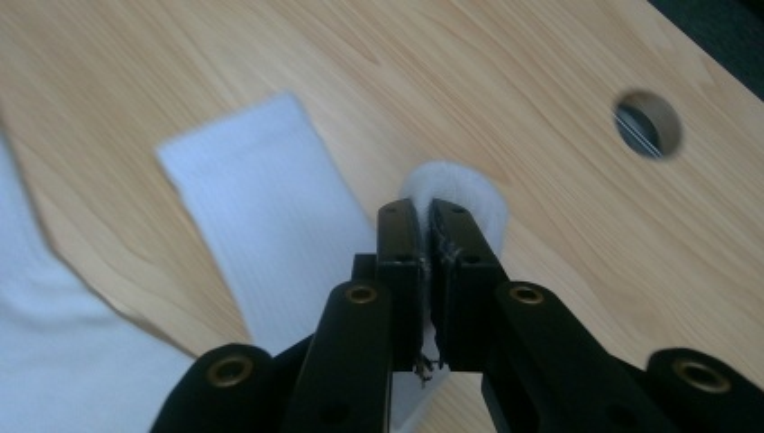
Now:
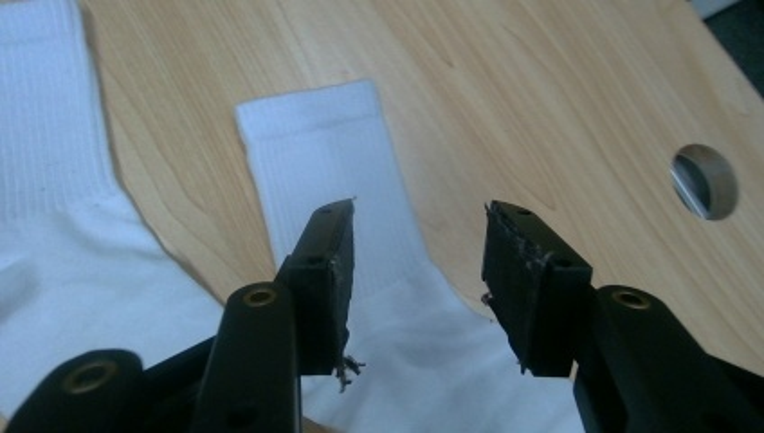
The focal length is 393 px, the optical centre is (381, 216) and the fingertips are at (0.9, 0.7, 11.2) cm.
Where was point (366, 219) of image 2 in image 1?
[320, 234]
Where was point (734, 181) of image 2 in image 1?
[676, 118]
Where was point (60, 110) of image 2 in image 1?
out of view
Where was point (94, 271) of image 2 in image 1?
[44, 348]
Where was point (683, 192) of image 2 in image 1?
[633, 137]
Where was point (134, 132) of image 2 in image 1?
[60, 197]
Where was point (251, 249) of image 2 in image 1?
[208, 290]
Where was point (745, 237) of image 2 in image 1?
[699, 170]
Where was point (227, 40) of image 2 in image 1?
[142, 84]
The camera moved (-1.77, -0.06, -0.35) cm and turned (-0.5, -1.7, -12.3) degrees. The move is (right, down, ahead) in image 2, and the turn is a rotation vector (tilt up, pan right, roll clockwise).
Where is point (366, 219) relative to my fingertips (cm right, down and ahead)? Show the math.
Same point in image 1: (320, 234)
Lens distortion: small
Corrected for the turn = (320, 234) rotated by (0.5, 1.7, 12.3) degrees = (330, 218)
Disparity in x = 330 − 366 = -36 px
Pixels from centre = 330 − 381 = -51 px
Depth = (focal length × move right − pixels from centre × move ahead) ÷ disparity = (393 × (-1.77) − (-51) × (-0.35)) ÷ (-36) = (-695.61 − 17.85) ÷ (-36) = -713.46 ÷ (-36) = 19.8 cm
Right of the camera = (x − centre x) × depth ÷ focal length = (366 − 381) × 19.8 ÷ 393 = -0.8 cm
Down from the camera = (y − centre y) × depth ÷ focal length = (219 − 216) × 19.8 ÷ 393 = 0.2 cm
From the fingertips = (right, down, depth) − fingertips = (-0.8, 0.2, 19.8) − (0.9, 0.7, 11.2) = (-1.7, -0.5, 8.6) cm
Between the fingers? no
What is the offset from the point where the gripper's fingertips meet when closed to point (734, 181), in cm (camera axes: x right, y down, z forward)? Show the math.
Same point in image 1: (676, 118)
Lens distortion: small
Corrected for the turn = (676, 118) rotated by (0.5, 1.7, 12.3) degrees = (710, 180)
Disparity in x = 710 − 734 = -24 px
Pixels from centre = 710 − 381 = 329 px
Depth = (focal length × move right − pixels from centre × move ahead) ÷ disparity = (393 × (-1.77) − 329 × (-0.35)) ÷ (-24) = (-695.61 − (-115.15)) ÷ (-24) = -580.46 ÷ (-24) = 24.2 cm
Right of the camera ≈ 22.0 cm
Down from the camera ≈ -2.2 cm
From the fingertips = (right, down, depth) − fingertips = (22.0, -2.2, 24.2) − (0.9, 0.7, 11.2) = (21.1, -2.9, 13.0) cm
Between the fingers? no
